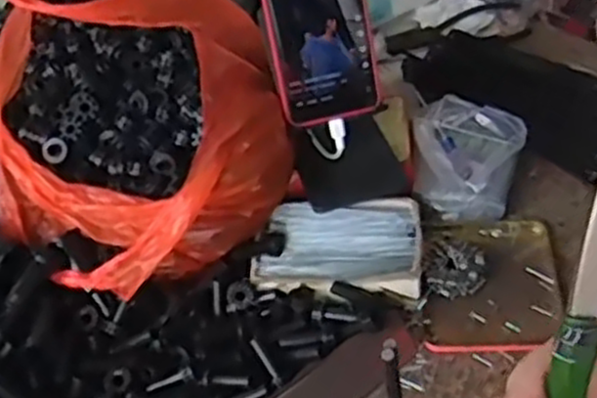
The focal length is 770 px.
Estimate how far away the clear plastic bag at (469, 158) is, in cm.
65.2
